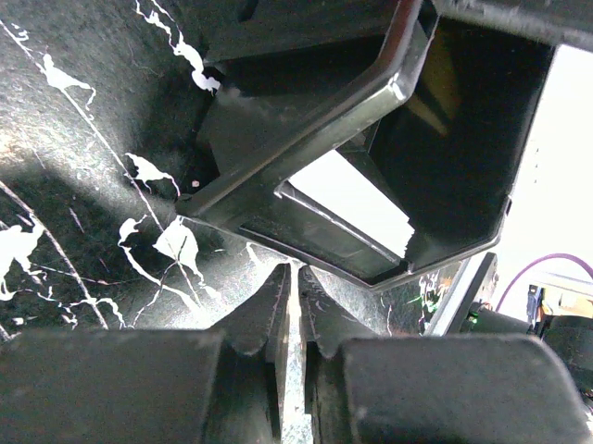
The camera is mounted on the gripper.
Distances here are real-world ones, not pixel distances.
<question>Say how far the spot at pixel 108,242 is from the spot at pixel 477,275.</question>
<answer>411 mm</answer>
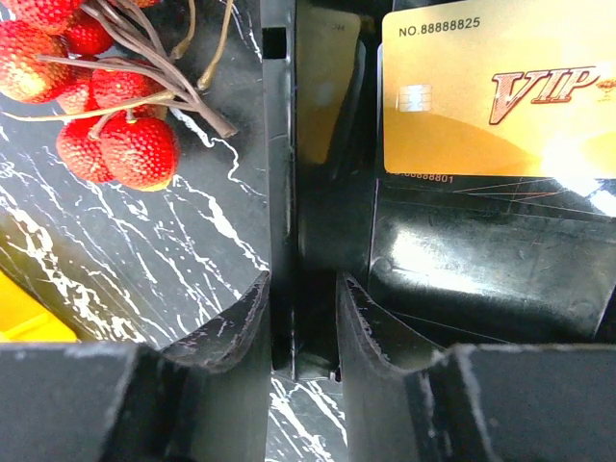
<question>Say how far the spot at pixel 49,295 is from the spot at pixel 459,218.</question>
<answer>424 mm</answer>
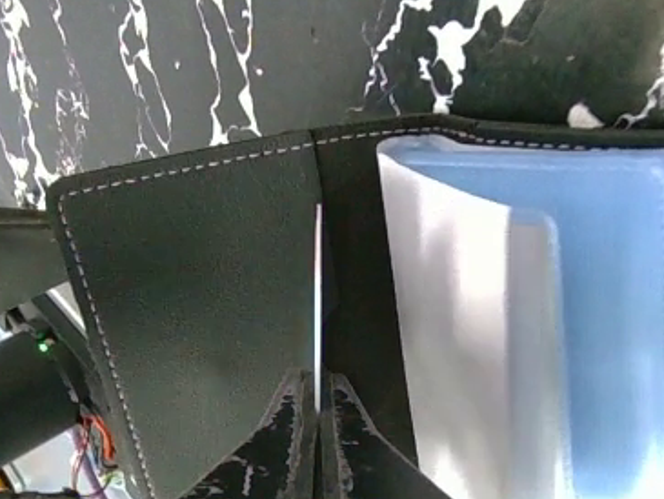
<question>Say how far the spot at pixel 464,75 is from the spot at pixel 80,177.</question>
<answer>80 mm</answer>
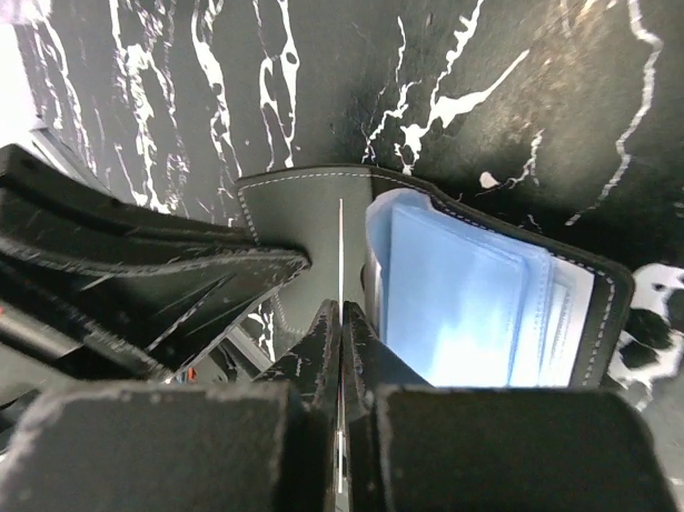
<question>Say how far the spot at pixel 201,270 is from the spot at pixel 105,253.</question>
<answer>38 mm</answer>
